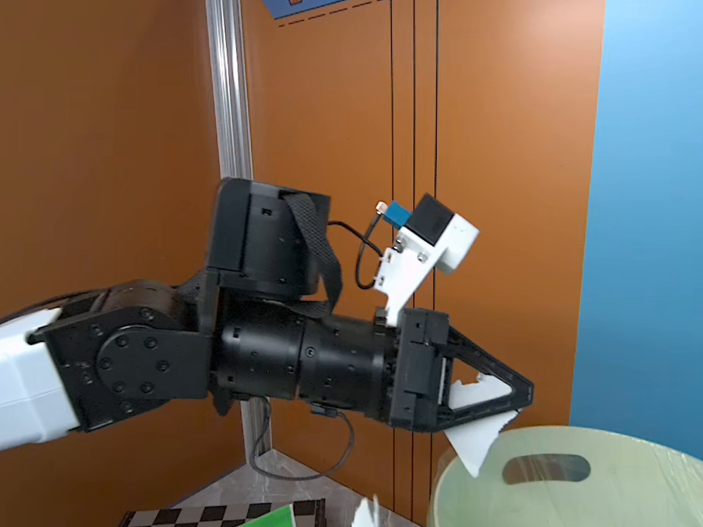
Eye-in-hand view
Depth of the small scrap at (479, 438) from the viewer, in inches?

approximately 12.4in

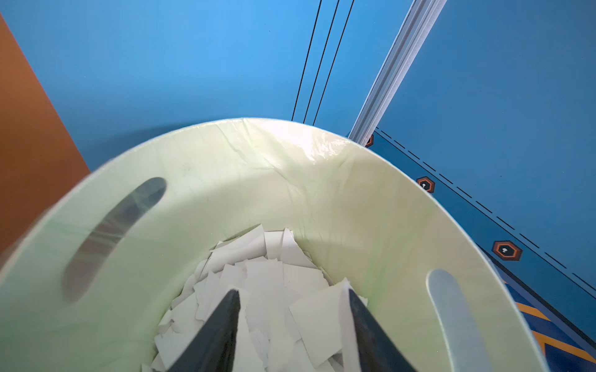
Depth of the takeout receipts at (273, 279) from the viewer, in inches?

approximately 11.9in

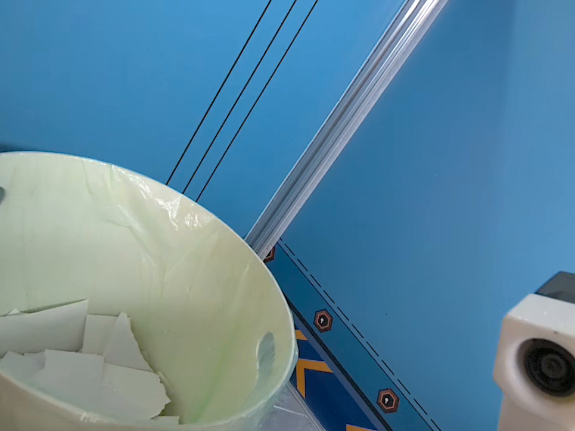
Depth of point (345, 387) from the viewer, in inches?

approximately 30.5in

